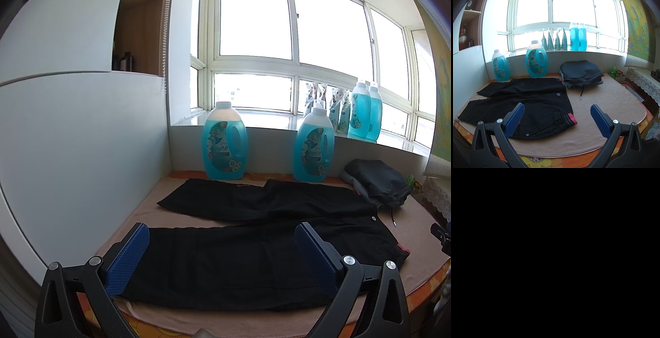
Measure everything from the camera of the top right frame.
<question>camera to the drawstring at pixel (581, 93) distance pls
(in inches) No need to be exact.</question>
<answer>15 in</answer>
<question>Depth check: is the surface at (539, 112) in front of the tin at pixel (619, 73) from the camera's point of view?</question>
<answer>Yes</answer>
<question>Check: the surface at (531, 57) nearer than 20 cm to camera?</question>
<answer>No</answer>
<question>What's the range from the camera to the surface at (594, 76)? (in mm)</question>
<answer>414 mm</answer>
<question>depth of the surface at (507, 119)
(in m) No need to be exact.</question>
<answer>0.07 m</answer>
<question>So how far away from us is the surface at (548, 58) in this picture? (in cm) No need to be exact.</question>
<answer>61 cm</answer>
